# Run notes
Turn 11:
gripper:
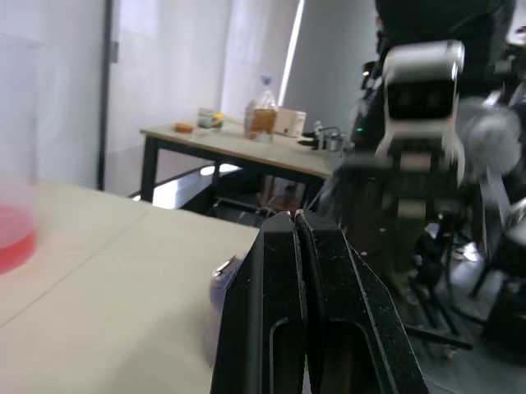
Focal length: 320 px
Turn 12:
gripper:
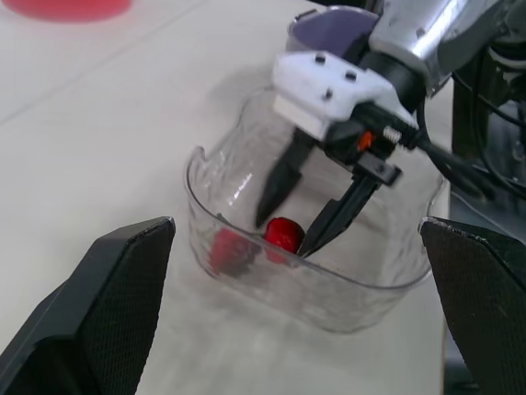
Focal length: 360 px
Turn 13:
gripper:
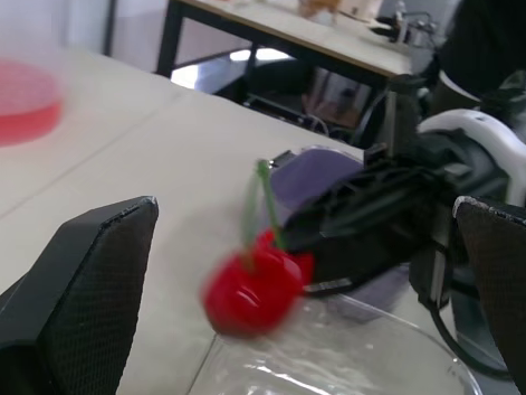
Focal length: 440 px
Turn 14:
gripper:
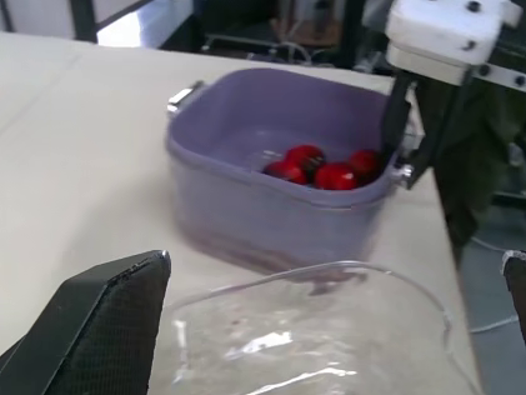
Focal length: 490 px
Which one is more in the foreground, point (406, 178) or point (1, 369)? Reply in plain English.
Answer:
Point (1, 369) is nearer.
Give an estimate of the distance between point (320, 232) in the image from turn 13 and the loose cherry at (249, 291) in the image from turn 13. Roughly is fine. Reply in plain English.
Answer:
About 0.03 metres apart.
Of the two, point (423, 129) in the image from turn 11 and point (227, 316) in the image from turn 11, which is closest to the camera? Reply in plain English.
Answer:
Point (227, 316) in the image from turn 11, I think.
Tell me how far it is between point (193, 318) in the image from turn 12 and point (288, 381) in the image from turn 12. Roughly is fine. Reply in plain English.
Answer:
I get 0.07 metres.
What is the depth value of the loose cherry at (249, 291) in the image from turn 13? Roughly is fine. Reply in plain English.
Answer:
Close to 0.13 metres.
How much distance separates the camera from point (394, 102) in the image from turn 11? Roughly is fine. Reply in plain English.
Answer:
Approximately 0.21 metres.
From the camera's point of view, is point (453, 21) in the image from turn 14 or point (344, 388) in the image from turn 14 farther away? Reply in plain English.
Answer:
Point (344, 388) in the image from turn 14 is further.
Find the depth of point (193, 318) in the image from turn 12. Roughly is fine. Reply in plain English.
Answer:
Its depth is about 0.22 metres.
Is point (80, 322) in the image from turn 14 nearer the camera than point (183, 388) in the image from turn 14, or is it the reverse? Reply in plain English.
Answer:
That's point (80, 322) in the image from turn 14.
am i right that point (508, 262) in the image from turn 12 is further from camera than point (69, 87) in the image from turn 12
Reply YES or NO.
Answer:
NO
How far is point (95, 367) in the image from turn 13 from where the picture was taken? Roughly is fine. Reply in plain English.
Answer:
It's roughly 0.07 metres from the lens.
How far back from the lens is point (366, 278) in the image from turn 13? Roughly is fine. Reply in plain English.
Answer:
Roughly 0.17 metres.
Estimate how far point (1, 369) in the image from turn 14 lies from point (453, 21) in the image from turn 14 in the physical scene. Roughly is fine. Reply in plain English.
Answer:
Approximately 0.22 metres.
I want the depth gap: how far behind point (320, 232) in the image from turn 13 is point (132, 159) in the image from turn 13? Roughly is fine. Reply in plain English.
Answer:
Point (132, 159) in the image from turn 13 is 0.34 metres farther back.
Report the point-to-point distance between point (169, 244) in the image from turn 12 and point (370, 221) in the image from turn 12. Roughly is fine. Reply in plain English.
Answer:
roughly 0.24 metres
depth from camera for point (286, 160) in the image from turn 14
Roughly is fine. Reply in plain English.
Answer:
That's 0.38 metres.
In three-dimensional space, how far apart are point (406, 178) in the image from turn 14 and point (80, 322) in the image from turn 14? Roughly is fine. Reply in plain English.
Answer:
Close to 0.26 metres.
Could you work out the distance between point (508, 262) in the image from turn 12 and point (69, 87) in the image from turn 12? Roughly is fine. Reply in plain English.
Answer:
I get 0.40 metres.
